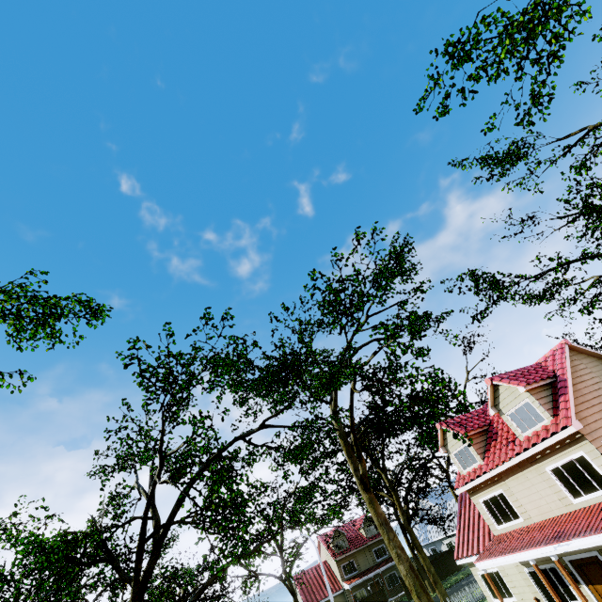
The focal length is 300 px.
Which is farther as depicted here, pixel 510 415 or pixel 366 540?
pixel 366 540

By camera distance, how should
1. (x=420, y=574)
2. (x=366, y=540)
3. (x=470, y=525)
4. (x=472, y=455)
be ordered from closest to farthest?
(x=472, y=455), (x=470, y=525), (x=420, y=574), (x=366, y=540)

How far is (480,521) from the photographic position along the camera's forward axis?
18.4 meters

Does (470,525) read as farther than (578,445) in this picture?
Yes

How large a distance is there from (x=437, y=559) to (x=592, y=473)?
38023 millimetres

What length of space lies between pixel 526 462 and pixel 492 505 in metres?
3.83

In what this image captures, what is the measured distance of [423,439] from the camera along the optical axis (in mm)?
25469

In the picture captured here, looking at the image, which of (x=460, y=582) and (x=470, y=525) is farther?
(x=460, y=582)

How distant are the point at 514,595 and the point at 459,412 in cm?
999

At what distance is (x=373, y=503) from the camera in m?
22.9

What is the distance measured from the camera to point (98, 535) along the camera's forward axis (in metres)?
9.95

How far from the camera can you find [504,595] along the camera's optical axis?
55.0ft

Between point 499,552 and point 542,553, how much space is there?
2.71 m

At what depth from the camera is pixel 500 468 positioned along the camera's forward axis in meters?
14.6

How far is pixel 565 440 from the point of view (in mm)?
12289

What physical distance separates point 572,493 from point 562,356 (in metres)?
5.91

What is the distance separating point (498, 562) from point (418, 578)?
8.97 meters

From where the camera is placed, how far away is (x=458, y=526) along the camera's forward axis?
20.2 m

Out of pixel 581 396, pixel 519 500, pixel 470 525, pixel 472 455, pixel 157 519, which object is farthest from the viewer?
pixel 470 525

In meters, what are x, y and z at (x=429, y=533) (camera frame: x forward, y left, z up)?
(49.56, -21.14, -38.33)

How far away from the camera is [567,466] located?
40.6 ft

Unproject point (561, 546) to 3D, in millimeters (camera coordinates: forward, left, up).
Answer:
(11023, -9525, -9008)

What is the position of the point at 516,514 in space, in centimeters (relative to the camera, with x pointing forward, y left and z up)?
(1462, -1049, -1035)
